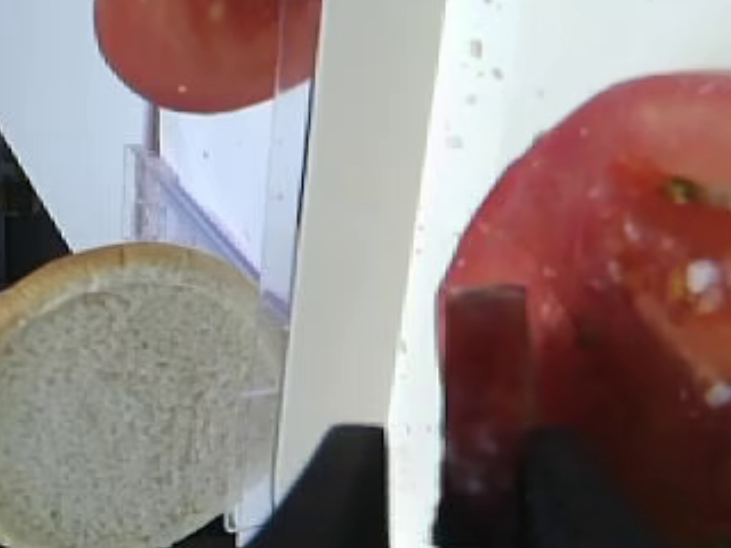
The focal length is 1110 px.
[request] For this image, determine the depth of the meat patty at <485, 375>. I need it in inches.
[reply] The depth is 4.3 inches.
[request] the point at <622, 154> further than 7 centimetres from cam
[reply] yep
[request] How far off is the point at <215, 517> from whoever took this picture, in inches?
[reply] The camera is 12.8 inches from the point at <215, 517>.
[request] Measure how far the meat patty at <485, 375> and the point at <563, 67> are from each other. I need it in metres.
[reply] Just about 0.099 metres.
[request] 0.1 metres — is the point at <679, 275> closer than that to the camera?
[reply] nope
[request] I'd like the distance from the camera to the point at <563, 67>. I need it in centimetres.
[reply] Maybe 19.4 centimetres.
